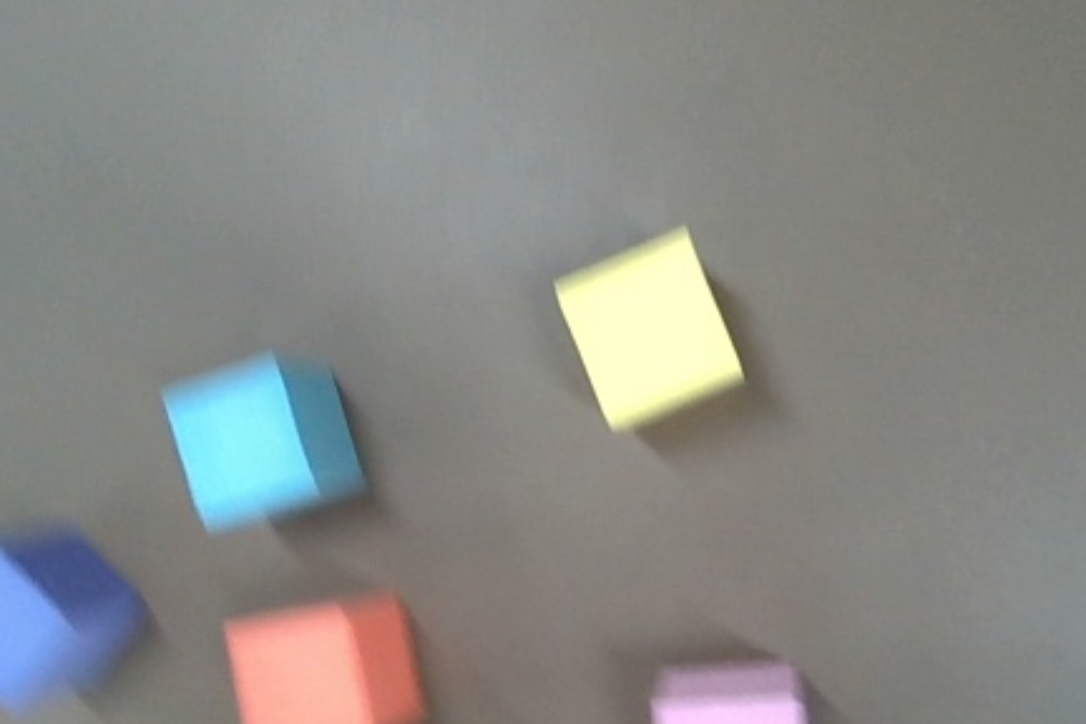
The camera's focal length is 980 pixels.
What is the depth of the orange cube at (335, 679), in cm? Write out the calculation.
True size ~ 9.0 cm
Opposite edges: (238, 698), (421, 664)
Size in the image = sqrt((421 - 238)**2 + (698 - 664)**2) = 186 px
Depth = focal length * true size / size in the image = 980 * 9.0 / 186 = 47.4 cm
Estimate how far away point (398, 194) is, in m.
0.488
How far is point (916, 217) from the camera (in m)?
0.440
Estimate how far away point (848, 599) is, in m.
0.455
